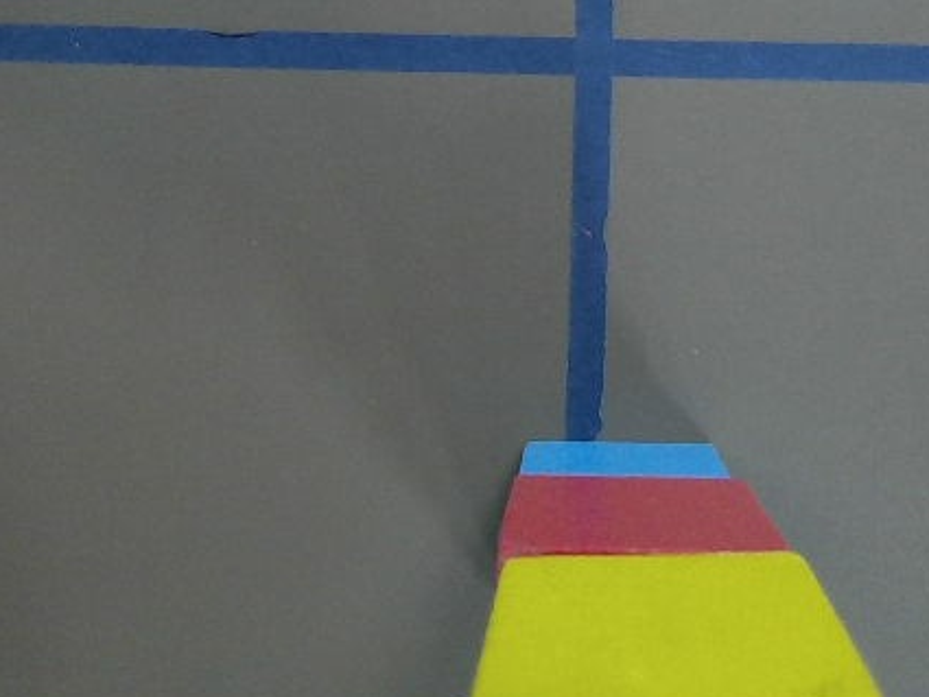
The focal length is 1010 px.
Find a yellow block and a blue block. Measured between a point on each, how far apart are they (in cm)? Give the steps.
Yellow block: at (718, 639), depth ≈ 14.5 cm
Blue block: at (549, 455), depth ≈ 25.6 cm
Offset in the image plane ≈ 2.9 cm
Depth offset = 25.6 − 14.5 = 11.1 cm
Total distance = √(offset in the image plane² + depth offset²) = √(2.9² + 11.1²) = 11.5 cm
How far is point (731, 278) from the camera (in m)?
0.270
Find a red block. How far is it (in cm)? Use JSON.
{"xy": [558, 514], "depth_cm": 20.5}
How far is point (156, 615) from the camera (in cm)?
27.0
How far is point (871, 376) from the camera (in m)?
0.271
